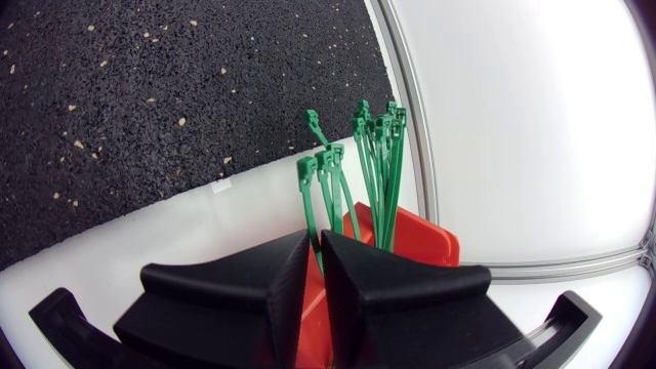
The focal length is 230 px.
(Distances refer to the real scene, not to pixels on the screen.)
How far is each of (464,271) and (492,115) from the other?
46.8cm

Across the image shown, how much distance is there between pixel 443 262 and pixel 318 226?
0.387 feet

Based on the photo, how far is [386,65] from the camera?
1.287ft

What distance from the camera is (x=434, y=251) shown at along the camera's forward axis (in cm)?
16.6

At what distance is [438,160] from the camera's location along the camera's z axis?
18.06 inches

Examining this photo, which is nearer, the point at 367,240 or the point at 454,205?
the point at 367,240

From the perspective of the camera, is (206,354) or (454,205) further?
(454,205)

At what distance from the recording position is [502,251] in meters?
0.395

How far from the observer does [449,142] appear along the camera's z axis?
0.433 meters

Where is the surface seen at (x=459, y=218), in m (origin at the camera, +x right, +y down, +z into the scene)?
(0.322, 0.105, 0.455)

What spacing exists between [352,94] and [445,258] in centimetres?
19.7

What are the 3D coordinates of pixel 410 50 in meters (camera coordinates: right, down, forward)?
(0.194, -0.258, 0.416)

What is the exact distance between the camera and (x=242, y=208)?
0.157 meters

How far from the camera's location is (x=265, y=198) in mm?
173

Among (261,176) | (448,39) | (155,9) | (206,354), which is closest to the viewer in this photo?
(206,354)

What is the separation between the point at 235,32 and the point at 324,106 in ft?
0.354

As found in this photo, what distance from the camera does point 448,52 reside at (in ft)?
1.234

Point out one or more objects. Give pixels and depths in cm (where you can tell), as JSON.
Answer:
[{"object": "red box", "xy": [425, 241], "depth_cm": 16.8}, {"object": "green cable tie", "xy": [309, 200]}]
